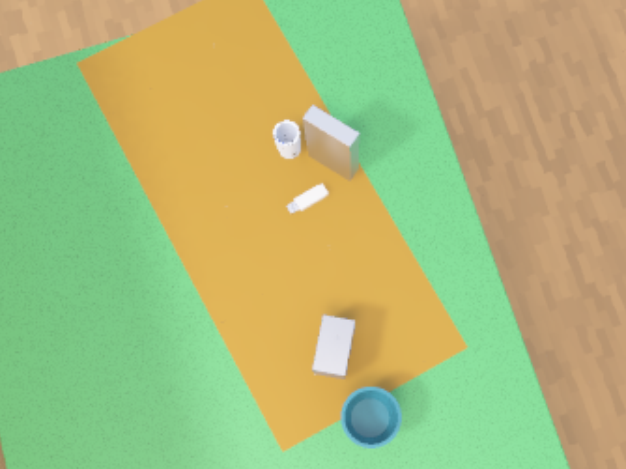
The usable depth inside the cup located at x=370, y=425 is 5.0cm.
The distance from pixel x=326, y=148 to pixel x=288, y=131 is 7.4cm.
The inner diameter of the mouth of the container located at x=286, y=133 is 2.6cm.
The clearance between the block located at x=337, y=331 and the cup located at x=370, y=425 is 2.0cm.
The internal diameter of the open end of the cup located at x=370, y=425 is 5.9cm.
